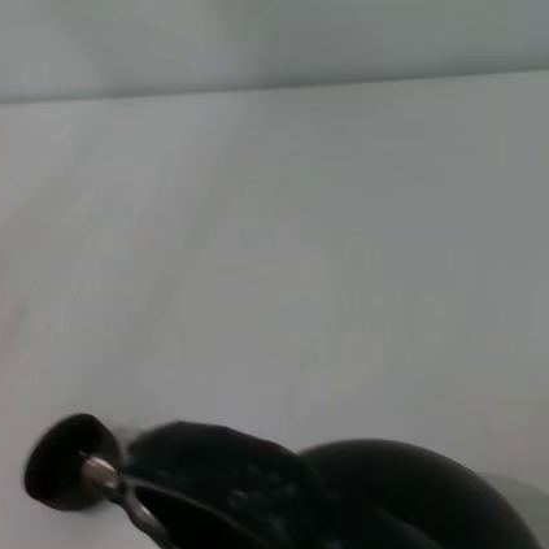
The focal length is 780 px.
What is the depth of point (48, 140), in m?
0.761
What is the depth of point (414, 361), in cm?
39.7
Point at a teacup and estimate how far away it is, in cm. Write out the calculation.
Position in the image: (66, 462)
Endpoints: (51, 508), (95, 418)
Span in the image = √((95 - 51)² + (508 - 418)²) = 100 px
True span ≈ 5.1 cm
Distance = focal length × true span / span in the image = 780 × 5.1 / 100 = 39.8 cm
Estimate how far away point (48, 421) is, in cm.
50.3
